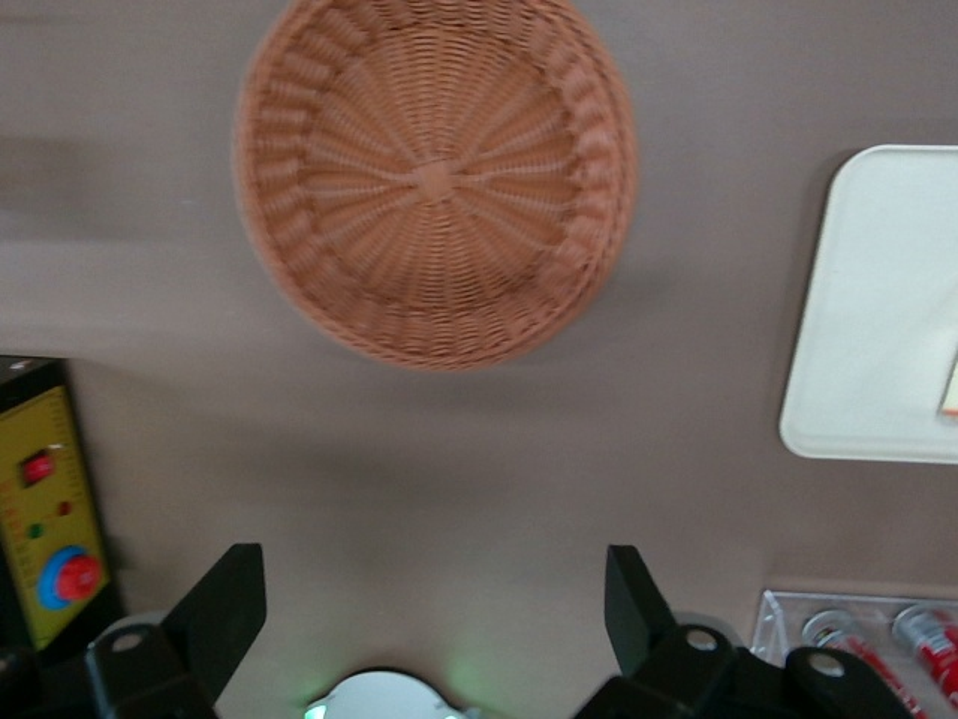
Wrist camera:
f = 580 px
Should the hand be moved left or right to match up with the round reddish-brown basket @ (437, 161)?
Should be left.

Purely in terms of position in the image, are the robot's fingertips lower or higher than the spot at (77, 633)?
The robot's fingertips are higher in the image.

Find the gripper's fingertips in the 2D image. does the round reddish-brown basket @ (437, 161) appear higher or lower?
The round reddish-brown basket @ (437, 161) is higher in the 2D image.

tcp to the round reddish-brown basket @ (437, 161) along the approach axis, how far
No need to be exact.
33 cm ahead.

